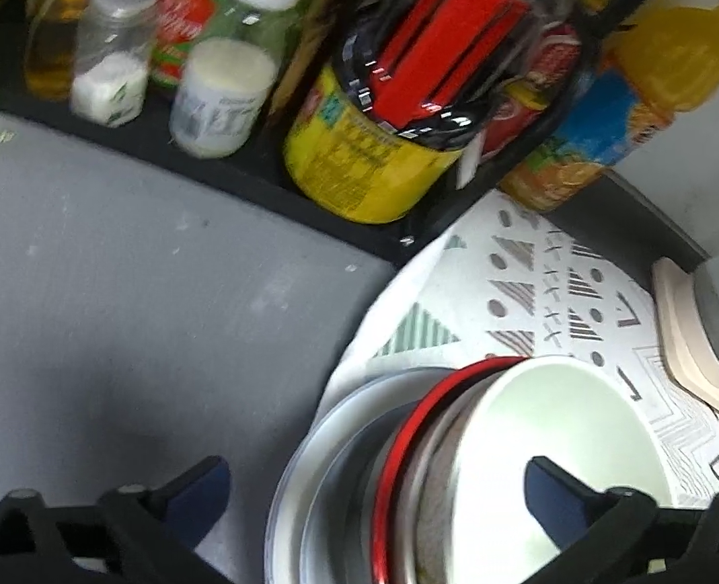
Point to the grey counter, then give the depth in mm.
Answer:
(49, 312), 236 mm

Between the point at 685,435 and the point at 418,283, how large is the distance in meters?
0.374

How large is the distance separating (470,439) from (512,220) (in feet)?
1.040

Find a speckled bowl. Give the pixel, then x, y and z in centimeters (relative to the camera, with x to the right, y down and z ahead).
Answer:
(432, 501), at (2.3, 6.7, 15.0)

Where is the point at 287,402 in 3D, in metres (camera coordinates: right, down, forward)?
(-0.041, 0.063, 0.278)

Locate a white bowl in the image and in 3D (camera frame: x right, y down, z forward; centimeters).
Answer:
[574,433], at (10.3, 6.6, 21.7)

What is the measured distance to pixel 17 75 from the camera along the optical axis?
0.260 m

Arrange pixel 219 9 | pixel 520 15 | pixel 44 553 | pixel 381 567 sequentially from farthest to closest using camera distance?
pixel 219 9 → pixel 520 15 → pixel 381 567 → pixel 44 553

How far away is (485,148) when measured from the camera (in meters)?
0.429

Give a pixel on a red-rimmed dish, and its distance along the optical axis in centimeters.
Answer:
[386,501], 16.2 centimeters

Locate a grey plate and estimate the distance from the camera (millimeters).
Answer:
(311,480), 215 millimeters

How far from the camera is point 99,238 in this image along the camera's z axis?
10.51 inches

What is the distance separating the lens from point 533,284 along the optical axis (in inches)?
16.30

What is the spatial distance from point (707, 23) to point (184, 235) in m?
0.408

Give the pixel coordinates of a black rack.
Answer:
[224,164]

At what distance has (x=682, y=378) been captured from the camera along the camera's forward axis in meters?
0.452

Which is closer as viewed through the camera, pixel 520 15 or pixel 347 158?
pixel 520 15

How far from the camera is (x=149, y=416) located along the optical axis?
23.9cm

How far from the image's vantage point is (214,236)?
0.303 m

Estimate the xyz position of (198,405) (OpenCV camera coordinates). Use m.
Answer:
(-0.087, 0.059, 0.254)

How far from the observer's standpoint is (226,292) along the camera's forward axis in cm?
29.0

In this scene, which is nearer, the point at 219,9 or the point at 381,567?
the point at 381,567

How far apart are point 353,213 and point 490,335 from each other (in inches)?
5.50
